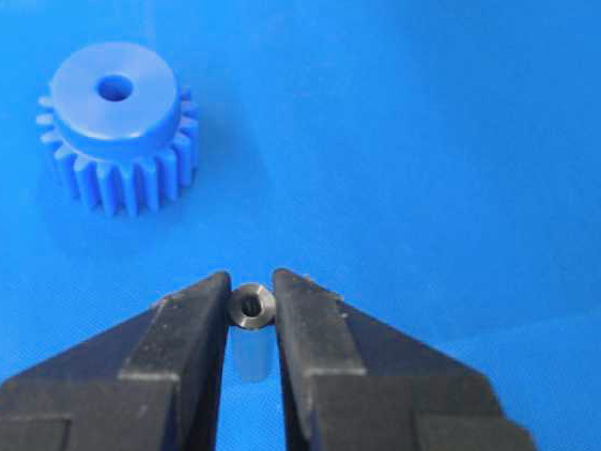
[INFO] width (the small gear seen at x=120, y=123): 6.4 centimeters.
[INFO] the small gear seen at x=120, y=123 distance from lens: 27.0 centimeters.
